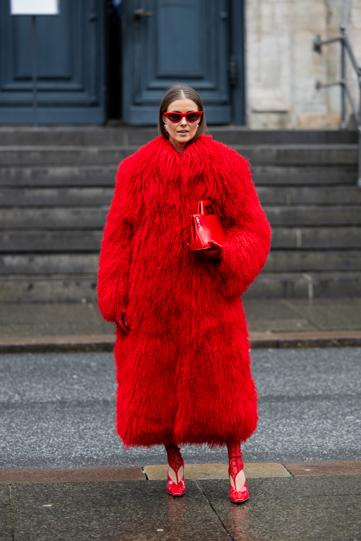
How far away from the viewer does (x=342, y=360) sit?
12.9 metres

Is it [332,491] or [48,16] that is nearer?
[332,491]

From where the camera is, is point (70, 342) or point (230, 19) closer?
point (70, 342)

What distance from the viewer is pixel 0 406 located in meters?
10.3

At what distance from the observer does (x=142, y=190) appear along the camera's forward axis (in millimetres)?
6344

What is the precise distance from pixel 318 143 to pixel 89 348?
8.04 m

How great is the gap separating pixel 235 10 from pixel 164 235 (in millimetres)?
16348

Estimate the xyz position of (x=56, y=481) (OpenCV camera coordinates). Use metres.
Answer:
(-0.58, 0.99, 7.10)

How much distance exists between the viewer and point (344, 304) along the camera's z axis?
16984mm

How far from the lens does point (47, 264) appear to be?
17.8 metres

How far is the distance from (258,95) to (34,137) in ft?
12.0

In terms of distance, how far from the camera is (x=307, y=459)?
27.0 ft

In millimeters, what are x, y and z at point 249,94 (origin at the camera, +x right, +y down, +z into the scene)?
(995, -2557, 21875)

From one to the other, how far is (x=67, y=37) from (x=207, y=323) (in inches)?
653

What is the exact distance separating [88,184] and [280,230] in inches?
98.2

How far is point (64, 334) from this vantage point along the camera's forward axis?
1416 cm

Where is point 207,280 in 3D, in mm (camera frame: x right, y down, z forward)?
(114, 41, 6328)

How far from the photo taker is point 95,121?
22703 millimetres

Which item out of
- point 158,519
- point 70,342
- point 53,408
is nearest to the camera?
point 158,519

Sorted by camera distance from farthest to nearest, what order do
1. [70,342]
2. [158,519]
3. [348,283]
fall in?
[348,283] > [70,342] > [158,519]

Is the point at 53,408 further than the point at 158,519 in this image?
Yes

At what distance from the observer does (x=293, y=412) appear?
9.98 metres

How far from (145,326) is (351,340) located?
25.7ft
